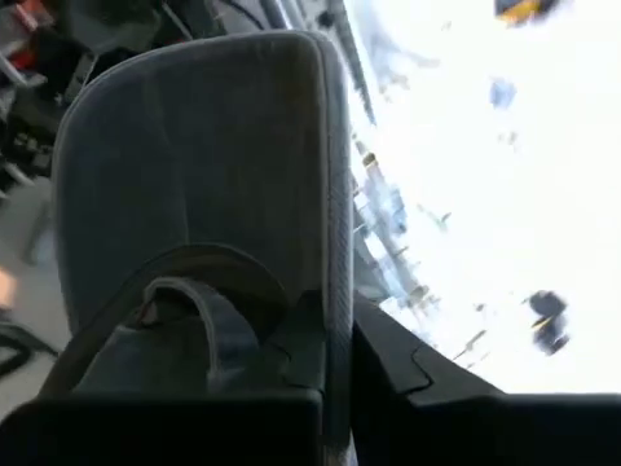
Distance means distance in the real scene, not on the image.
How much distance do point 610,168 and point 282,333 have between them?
301.3cm

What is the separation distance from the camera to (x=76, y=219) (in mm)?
161

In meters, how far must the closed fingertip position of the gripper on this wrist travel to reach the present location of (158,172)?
0.10

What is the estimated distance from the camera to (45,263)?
248.1 centimetres

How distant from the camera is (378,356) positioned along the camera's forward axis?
0.07 m

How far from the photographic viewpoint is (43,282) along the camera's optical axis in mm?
2353

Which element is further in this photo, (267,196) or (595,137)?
(595,137)

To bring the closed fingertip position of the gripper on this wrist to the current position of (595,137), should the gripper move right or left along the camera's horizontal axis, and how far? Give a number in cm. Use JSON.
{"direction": "right", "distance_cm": 163.5}

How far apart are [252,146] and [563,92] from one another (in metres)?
2.89

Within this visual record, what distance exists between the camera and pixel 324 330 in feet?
0.26

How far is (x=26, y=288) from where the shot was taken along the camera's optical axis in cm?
218.4

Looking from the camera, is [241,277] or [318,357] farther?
[241,277]

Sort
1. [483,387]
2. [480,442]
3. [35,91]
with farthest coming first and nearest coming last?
[35,91] → [483,387] → [480,442]

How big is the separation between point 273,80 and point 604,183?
3012 millimetres

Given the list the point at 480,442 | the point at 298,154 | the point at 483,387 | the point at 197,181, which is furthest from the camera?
the point at 197,181

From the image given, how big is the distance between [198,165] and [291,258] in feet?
0.17

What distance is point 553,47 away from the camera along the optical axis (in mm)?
2406

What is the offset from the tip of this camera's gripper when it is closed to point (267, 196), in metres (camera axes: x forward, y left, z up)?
(0.038, 0.020, 0.033)

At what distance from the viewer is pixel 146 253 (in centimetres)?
16.6

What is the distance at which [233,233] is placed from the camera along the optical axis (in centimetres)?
15.8

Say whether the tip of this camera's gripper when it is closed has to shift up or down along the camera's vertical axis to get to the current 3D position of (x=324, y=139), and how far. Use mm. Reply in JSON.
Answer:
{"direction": "up", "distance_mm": 41}

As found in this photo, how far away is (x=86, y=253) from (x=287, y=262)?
0.08 metres

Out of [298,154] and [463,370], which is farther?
[298,154]

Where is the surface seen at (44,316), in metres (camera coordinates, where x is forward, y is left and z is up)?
(2.207, 1.480, -0.465)

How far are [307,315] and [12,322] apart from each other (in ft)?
2.83

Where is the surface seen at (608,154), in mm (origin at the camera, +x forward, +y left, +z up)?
(2457, -1705, 448)

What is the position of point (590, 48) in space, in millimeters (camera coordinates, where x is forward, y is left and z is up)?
(2254, -1469, 969)
